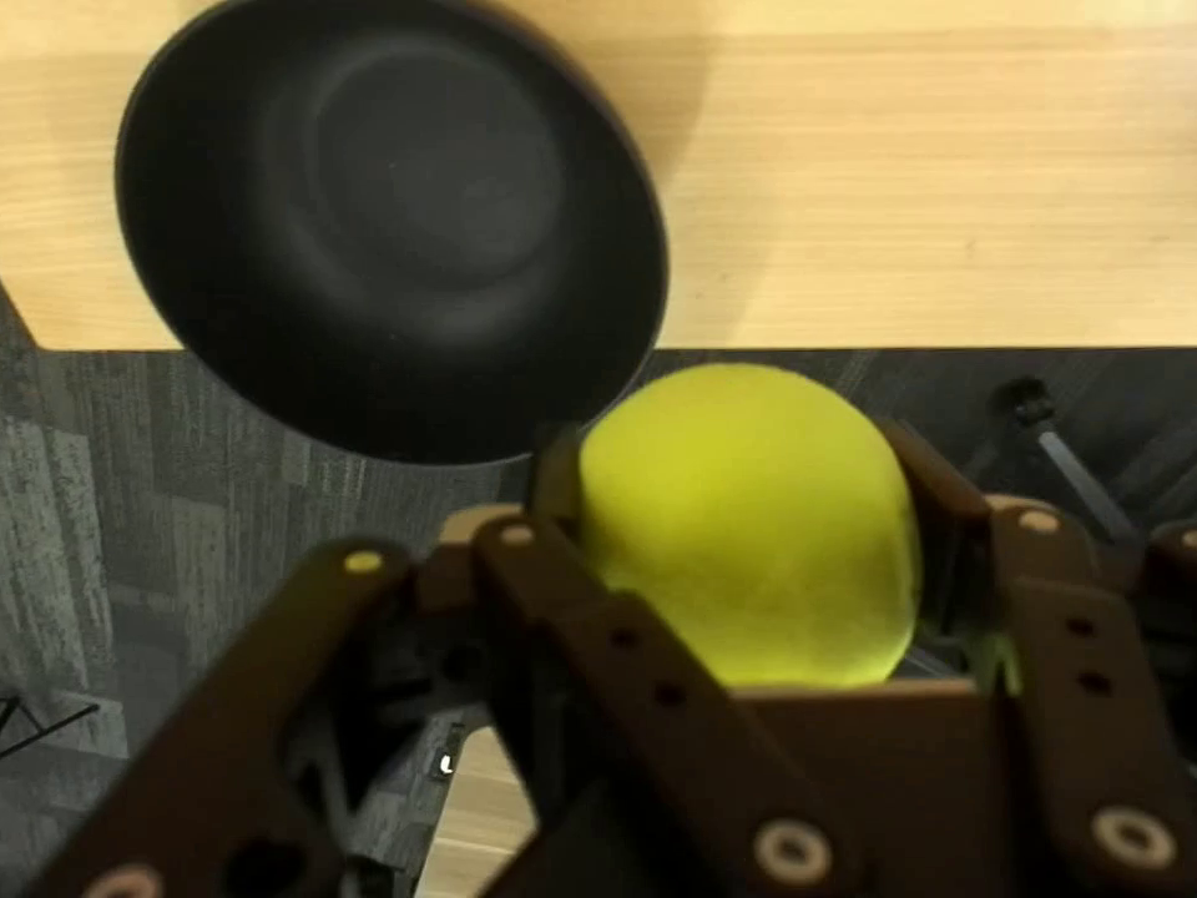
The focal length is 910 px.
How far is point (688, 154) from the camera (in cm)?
32.1
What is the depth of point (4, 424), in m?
1.611
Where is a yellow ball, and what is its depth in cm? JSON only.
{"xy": [743, 488], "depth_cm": 13.5}
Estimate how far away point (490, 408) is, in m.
0.343
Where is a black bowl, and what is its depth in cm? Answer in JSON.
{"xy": [394, 226], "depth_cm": 34.8}
